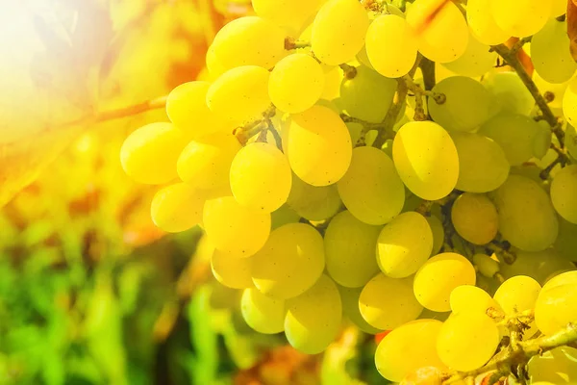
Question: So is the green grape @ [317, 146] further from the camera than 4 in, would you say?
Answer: yes

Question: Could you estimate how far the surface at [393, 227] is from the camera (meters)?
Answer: About 0.249 m.

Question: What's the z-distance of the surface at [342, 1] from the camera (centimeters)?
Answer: The camera is 23.3 cm from the surface at [342, 1].

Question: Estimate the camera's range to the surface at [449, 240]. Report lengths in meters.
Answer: It's about 0.272 m away.

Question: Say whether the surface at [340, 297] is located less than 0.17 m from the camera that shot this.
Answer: no

